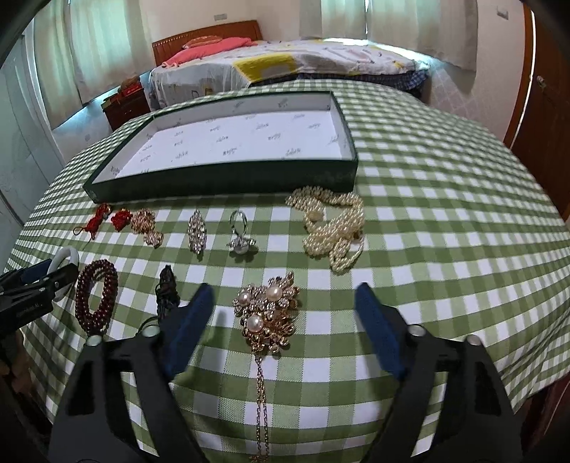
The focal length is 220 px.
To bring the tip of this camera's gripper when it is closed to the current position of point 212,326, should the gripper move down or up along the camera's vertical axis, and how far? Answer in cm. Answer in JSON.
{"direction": "down", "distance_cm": 2.2}

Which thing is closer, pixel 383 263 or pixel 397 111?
pixel 383 263

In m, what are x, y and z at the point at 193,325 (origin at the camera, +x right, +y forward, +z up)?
(-0.038, 0.080, -0.040)

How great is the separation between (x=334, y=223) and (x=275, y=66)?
26.02 inches

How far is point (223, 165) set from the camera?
0.548 feet

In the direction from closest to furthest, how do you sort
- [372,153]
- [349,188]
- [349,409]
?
[349,409] → [349,188] → [372,153]

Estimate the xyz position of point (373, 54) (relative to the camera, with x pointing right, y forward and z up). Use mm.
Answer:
(511, 886, 1009)

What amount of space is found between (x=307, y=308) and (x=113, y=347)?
105 mm

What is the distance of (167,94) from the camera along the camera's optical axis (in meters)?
1.221

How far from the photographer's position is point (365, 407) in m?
0.082

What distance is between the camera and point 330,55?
27.60 inches

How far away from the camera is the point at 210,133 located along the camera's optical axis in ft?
0.945

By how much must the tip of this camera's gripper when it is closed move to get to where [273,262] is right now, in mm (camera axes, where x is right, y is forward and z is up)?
(-9, 18, 14)

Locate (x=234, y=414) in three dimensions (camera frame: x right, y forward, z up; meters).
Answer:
(-0.027, 0.083, -0.098)

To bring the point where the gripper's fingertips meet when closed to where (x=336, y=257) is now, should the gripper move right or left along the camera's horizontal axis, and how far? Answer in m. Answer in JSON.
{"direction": "right", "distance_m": 0.033}

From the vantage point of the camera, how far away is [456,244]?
0.140 m

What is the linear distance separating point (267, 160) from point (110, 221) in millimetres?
195

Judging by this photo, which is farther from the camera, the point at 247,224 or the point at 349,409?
the point at 247,224

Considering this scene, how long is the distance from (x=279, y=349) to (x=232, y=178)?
13.7cm

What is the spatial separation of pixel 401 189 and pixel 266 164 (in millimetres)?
126

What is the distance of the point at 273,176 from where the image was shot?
176mm

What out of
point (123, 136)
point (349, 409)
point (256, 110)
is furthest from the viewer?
point (123, 136)

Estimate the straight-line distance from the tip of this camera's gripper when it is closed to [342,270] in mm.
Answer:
37

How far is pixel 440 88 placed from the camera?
3.368 feet

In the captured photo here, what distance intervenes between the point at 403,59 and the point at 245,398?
1637mm

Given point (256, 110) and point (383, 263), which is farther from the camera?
point (256, 110)

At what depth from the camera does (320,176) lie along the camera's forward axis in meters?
0.171
